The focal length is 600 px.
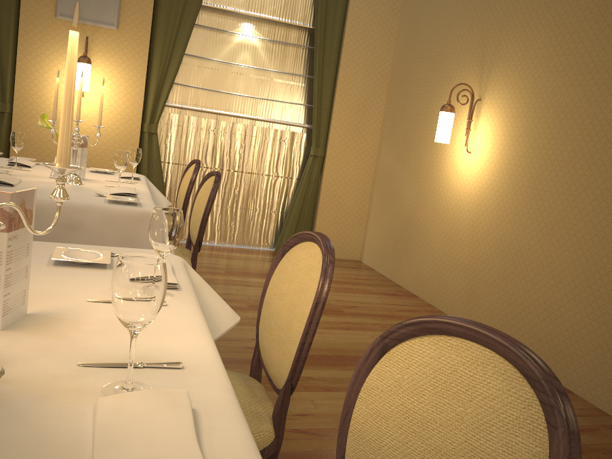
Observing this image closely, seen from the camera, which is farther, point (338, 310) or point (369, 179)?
point (369, 179)

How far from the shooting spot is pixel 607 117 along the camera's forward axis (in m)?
3.42

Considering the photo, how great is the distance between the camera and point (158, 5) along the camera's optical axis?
545 cm

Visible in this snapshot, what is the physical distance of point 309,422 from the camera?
2.62 metres

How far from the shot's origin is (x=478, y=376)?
0.96m

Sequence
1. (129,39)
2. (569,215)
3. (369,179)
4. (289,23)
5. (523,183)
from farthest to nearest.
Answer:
1. (369,179)
2. (289,23)
3. (129,39)
4. (523,183)
5. (569,215)

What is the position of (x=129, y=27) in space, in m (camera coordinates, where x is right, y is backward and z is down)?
(-1.59, -5.38, -1.81)

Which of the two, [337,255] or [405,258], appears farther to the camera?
[337,255]

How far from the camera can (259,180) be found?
6.18 meters

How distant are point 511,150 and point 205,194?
2200 millimetres

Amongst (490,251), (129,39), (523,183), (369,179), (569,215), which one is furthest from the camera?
(369,179)

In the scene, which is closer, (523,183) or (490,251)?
(523,183)

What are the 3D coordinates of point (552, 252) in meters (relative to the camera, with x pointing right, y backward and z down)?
(1.53, -3.74, 0.14)

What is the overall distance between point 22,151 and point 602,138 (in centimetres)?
460

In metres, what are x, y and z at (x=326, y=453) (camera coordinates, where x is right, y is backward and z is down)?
(0.08, -2.38, 0.89)

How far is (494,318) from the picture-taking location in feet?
13.8

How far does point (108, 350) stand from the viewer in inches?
45.4

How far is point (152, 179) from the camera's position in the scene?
572cm

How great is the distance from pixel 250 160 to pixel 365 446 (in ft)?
17.1

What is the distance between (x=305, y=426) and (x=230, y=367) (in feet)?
2.16

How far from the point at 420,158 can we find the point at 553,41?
1724mm

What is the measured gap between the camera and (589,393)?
3.36 meters

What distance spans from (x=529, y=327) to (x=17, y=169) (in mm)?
3388
